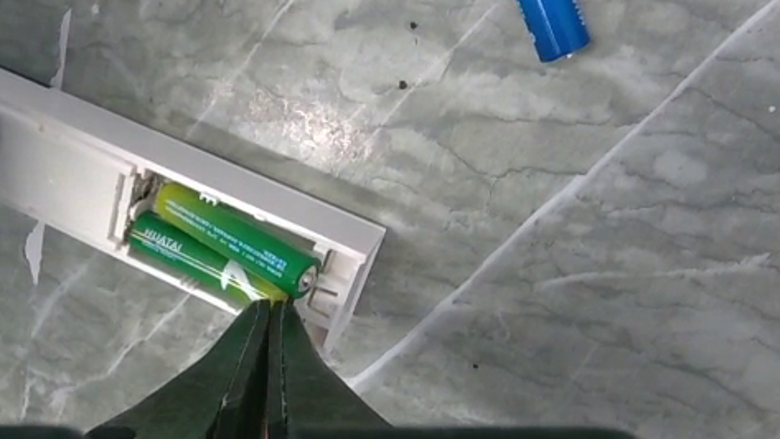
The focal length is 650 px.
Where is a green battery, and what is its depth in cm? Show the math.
Location: (213, 223)
Opposite edges: (159, 191), (314, 282)
Span in the image = √((314 − 159)² + (282 − 191)²) = 180 px
Real span ≈ 4.3 cm
Depth = focal length × real span / span in the image = 650 × 4.3 / 180 = 15.5 cm
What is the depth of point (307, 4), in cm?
15.1
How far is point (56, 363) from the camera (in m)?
0.219
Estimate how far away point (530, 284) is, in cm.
15.5
